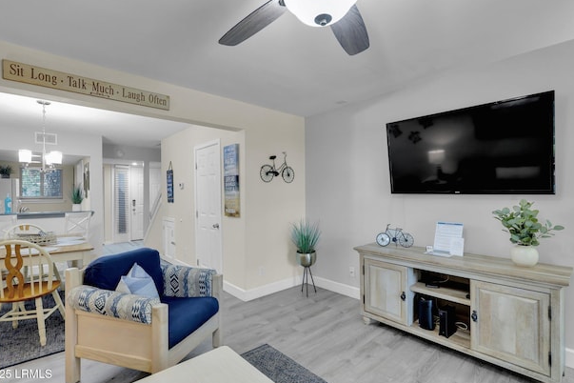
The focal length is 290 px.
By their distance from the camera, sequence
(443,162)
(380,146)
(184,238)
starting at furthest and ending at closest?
(184,238) > (380,146) > (443,162)

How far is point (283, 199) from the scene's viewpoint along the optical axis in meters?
3.95

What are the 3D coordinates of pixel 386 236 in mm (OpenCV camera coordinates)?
(1016, 459, 2961)

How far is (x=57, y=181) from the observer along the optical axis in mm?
6785

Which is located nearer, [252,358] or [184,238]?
[252,358]

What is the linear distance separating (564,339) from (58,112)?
5831mm

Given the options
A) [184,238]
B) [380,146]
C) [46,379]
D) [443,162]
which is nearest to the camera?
[46,379]

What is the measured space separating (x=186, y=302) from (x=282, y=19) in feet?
6.97

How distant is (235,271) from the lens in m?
3.74

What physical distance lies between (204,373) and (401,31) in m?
2.42

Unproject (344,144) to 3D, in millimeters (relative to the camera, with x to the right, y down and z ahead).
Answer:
(724, -602, 3680)

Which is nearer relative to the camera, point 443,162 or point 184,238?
point 443,162

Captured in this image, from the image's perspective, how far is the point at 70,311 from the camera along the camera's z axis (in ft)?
6.25

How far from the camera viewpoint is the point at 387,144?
3.08 m

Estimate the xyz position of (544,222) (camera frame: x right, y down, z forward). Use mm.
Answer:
(1993, 238, 2274)

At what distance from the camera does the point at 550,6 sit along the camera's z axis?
1764mm

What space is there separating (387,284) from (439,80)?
202 cm

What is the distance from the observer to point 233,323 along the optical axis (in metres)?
2.93

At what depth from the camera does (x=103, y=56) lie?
223 cm

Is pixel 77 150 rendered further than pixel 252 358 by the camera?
Yes

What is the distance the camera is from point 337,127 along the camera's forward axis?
3.76m

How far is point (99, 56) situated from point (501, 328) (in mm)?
3614

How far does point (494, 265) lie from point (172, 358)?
2.34m
